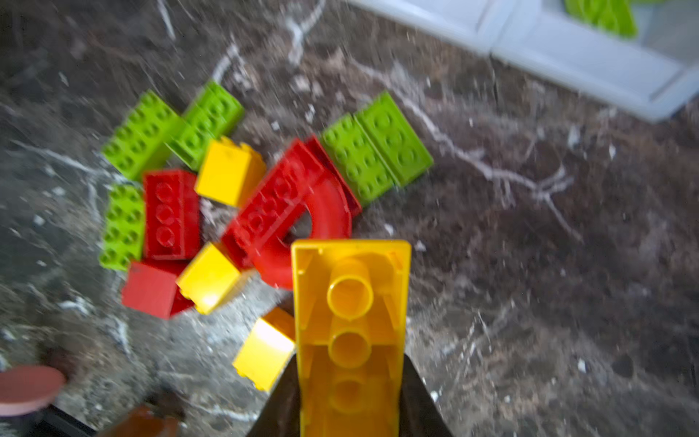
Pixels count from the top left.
1. If the photo is rotated 180 degrees, on which side of the yellow lego @ (355, 398) does the yellow brick @ (212, 279) appear, right or left?
right
2. Using screen coordinates where y increases downward, is the dy needed to move a cursor from the yellow brick @ (212, 279) to the narrow lime green brick @ (137, 152) negative or positive?
negative
3. If the image were mirrored left-to-right, which side would the yellow lego @ (355, 398) be on relative to the yellow brick @ (212, 279), left or right?
left
4. If a photographer sorted just the yellow brick @ (212, 279) and the yellow lego @ (355, 398) into near and far layers, would the yellow lego @ (355, 398) go in the background or the foreground?
the foreground
5. If both were identical tools, which would look smaller to this wrist camera, the narrow lime green brick @ (137, 152) or the yellow lego @ (355, 398)?
the narrow lime green brick
